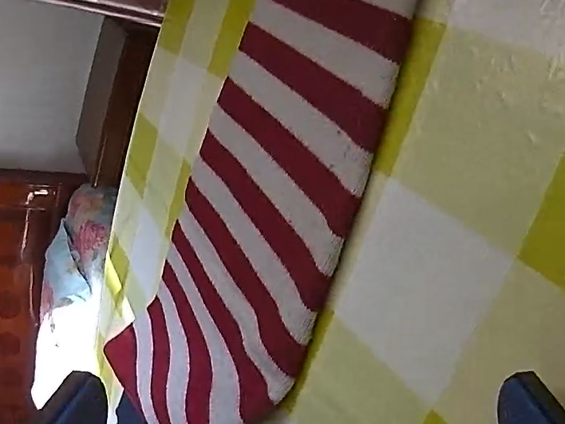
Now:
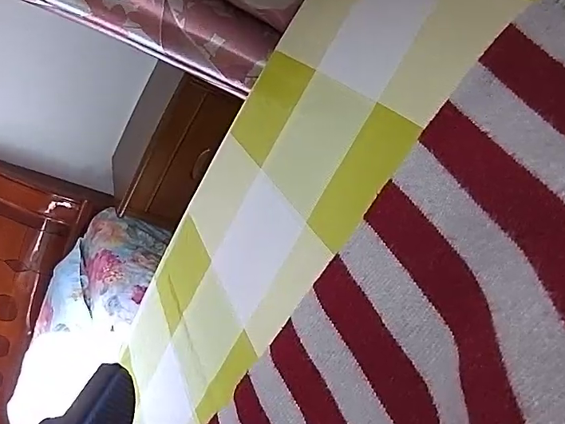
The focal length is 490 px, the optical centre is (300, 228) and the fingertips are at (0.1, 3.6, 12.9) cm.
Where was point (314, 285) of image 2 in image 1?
[217, 101]
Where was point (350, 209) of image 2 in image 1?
[230, 48]
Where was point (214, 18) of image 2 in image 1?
out of view
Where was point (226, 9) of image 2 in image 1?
out of view
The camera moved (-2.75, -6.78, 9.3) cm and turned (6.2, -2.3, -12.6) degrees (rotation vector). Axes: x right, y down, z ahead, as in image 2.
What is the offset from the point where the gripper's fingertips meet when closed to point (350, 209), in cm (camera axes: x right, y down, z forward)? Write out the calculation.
In image 1: (230, 48)
Lens distortion: too large to triangulate
Depth: about 16.8 cm
Right of the camera = (x - centre x) * depth / focal length = (350 - 300) * 16.8 / 490 = 1.7 cm
Down from the camera = (y - centre y) * depth / focal length = (209 - 228) * 16.8 / 490 = -0.7 cm
Offset = (right, down, depth) - fingertips = (1.7, -0.7, 16.8) - (0.1, 3.6, 12.9) = (1.6, -4.3, 3.9) cm
If I closed now, would that point be between the fingertips? no
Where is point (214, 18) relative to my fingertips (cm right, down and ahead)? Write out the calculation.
In image 1: out of view, so can't triangulate
Depth: about 25.8 cm
Right of the camera: about -4.9 cm
Down from the camera: about -11.9 cm
Offset = (right, down, depth) - fingertips = (-4.9, -11.9, 25.8) - (0.1, 3.6, 12.9) = (-5.0, -15.5, 12.9) cm
If I closed now, would that point be between the fingertips? no
